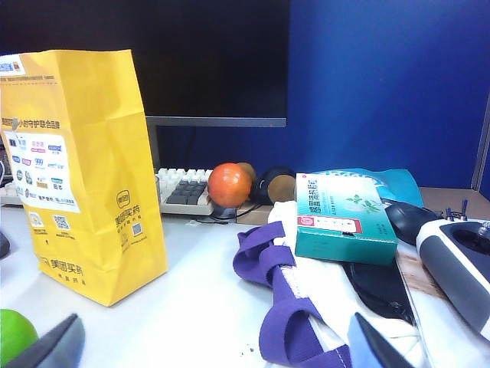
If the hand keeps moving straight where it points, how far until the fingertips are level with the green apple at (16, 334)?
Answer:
4.5 inches.
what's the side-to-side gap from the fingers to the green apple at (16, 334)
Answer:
Left by 7.4 inches.
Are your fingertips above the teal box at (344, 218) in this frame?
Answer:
No.
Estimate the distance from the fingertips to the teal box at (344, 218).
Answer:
13.1 inches.
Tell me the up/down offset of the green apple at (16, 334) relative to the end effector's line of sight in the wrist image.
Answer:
Down by 7.0 inches.
